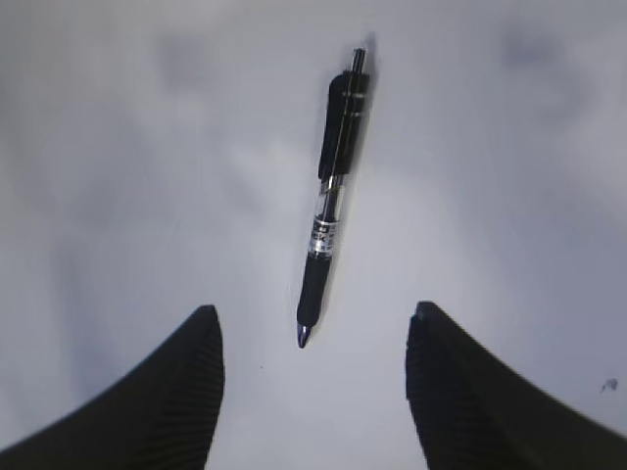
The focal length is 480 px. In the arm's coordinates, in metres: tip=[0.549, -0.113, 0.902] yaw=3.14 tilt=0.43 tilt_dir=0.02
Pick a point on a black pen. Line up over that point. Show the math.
Black pen: pixel (349, 87)
Where the gripper would land: (406, 180)
Offset right in the image ≈ -0.026 m
Offset up in the image ≈ 0.038 m
Image right, in the arm's axes = (cos(yaw), sin(yaw)) = (cos(3.14), sin(3.14)) = (-1.000, 0.002)
Image up, in the arm's axes = (-sin(yaw), cos(yaw)) = (-0.002, -1.000)
Move = offset right × image right + offset up × image up = -0.026 × (-1.000, 0.002) + 0.038 × (-0.002, -1.000) = (0.026, -0.038) m
New position = tip + move = (0.549, -0.113) + (0.026, -0.038) = (0.575, -0.151) m
Distance to move = √(0.026² + (-0.038)²) = 0.046 m
Lined up to begin with (within 0.02 m)? 0.046 ≥ 0.02, so no
